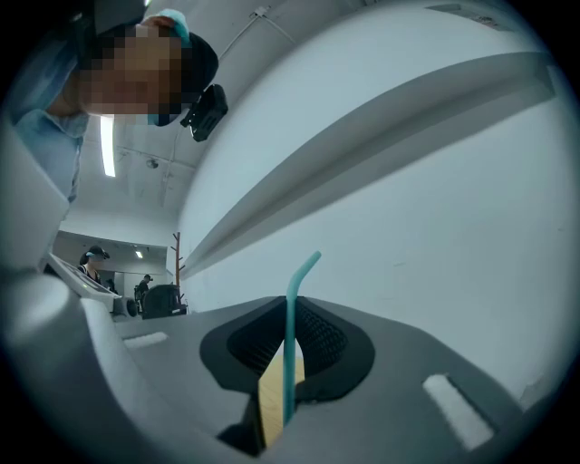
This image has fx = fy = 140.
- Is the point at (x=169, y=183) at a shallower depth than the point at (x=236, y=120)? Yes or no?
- No.
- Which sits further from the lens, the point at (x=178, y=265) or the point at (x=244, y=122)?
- The point at (x=178, y=265).
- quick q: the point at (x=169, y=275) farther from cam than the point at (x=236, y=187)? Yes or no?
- Yes.
